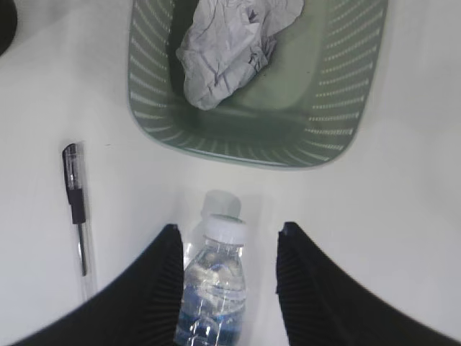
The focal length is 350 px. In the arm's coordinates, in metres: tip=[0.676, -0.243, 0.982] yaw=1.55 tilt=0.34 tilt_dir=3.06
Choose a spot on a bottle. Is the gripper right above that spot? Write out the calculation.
Bottle: pixel (210, 321)
Spot straight below the gripper: (219, 168)
Offset right in the picture ~ -0.008 m
Offset up in the picture ~ -0.103 m
Picture right, in the arm's axes = (cos(yaw), sin(yaw)) = (cos(1.55), sin(1.55)) = (0.021, 1.000)
Picture up, in the arm's axes = (-sin(yaw), cos(yaw)) = (-1.000, 0.021)
Move = offset right * picture right + offset up * picture up = -0.008 * (0.021, 1.000) + (-0.103) * (-1.000, 0.021) = (0.103, -0.010) m
Target = tip + move = (0.676, -0.243) + (0.103, -0.010) = (0.779, -0.253) m
Distance to move = sqrt(0.103**2 + (-0.010)**2) = 0.103 m
Lined up (within 0.02 m)? 0.103 >= 0.02, so no
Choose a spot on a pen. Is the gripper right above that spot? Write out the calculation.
Pen: pixel (73, 154)
Spot straight below the gripper: (219, 168)
Offset right in the picture ~ -0.122 m
Offset up in the picture ~ 0.013 m
Picture right, in the arm's axes = (cos(yaw), sin(yaw)) = (cos(1.55), sin(1.55)) = (0.021, 1.000)
Picture up, in the arm's axes = (-sin(yaw), cos(yaw)) = (-1.000, 0.021)
Move = offset right * picture right + offset up * picture up = -0.122 * (0.021, 1.000) + 0.013 * (-1.000, 0.021) = (-0.016, -0.122) m
Target = tip + move = (0.676, -0.243) + (-0.016, -0.122) = (0.660, -0.365) m
Distance to move = sqrt((-0.016)**2 + (-0.122)**2) = 0.123 m
Lined up (within 0.02 m)? 0.123 >= 0.02, so no
